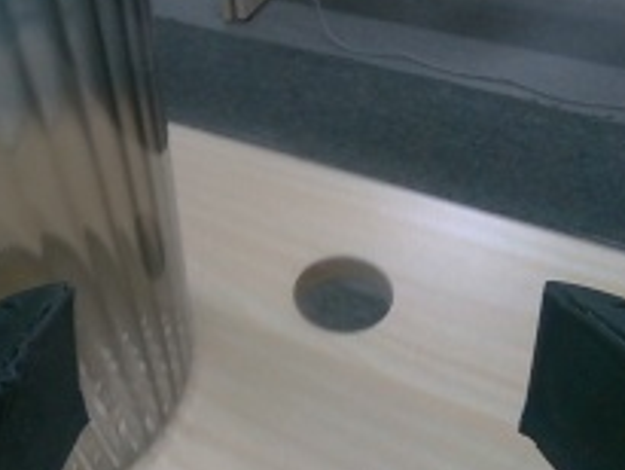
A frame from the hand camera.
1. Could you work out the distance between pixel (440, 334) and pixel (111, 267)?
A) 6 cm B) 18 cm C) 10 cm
B
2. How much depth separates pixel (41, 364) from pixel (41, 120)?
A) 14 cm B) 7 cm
B
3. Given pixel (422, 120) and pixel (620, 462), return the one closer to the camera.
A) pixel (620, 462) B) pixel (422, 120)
A
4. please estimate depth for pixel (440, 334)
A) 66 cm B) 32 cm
B
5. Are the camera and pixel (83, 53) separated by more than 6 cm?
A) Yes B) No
A
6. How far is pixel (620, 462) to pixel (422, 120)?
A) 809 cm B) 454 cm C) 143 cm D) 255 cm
C
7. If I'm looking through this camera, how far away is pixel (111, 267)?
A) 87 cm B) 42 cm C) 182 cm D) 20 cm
D
